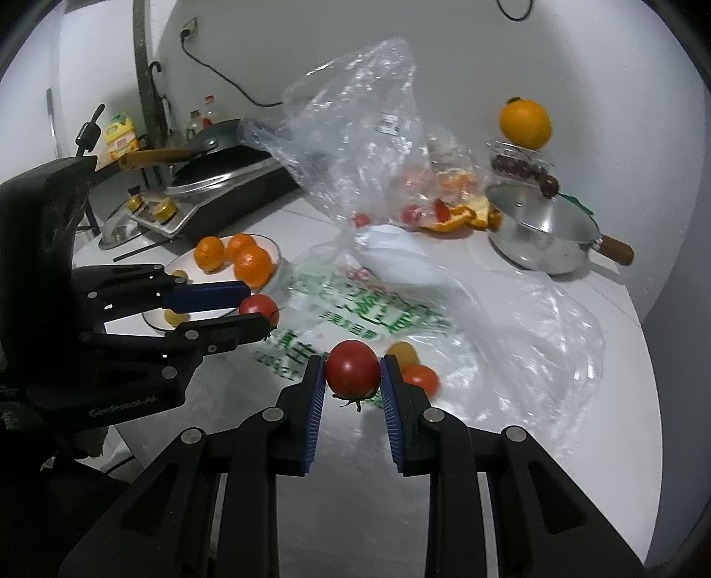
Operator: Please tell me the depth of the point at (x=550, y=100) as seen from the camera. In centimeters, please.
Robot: Approximately 33.5 cm
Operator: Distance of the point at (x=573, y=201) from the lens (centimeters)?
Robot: Approximately 41.6 cm
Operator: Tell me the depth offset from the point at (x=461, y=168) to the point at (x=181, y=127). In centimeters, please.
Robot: Approximately 42.5 cm
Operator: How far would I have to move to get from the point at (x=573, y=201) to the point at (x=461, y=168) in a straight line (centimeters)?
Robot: Approximately 29.7 cm
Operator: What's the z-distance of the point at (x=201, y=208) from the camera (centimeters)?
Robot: Approximately 34.3 cm
